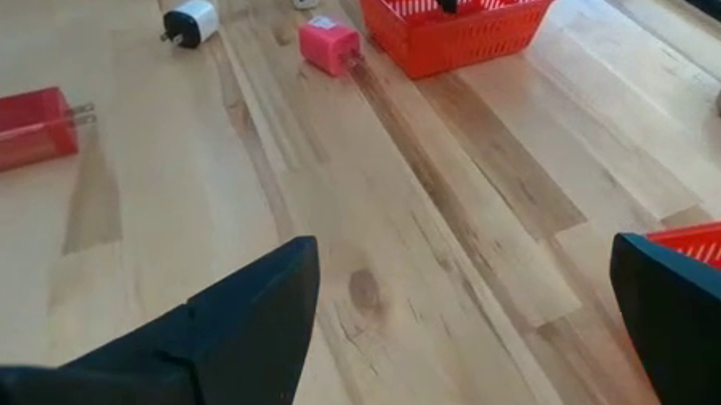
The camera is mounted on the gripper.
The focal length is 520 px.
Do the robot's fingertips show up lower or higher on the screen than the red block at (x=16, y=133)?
In the photo, the robot's fingertips appear lower than the red block at (x=16, y=133).

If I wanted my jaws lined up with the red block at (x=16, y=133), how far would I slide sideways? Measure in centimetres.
Maybe 26.9 centimetres to the left.

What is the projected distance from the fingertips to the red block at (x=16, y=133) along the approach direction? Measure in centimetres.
About 21.1 centimetres.

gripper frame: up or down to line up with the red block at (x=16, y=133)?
You'd move down.

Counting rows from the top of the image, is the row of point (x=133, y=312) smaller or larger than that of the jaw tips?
The row number is larger for point (x=133, y=312).

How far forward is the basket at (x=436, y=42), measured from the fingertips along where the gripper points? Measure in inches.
I'd say 13.0 inches.

